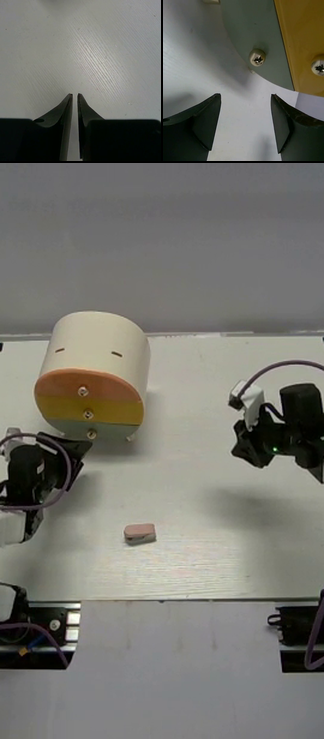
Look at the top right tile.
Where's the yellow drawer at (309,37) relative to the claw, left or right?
right
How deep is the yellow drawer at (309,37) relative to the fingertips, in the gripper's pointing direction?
1.2 in
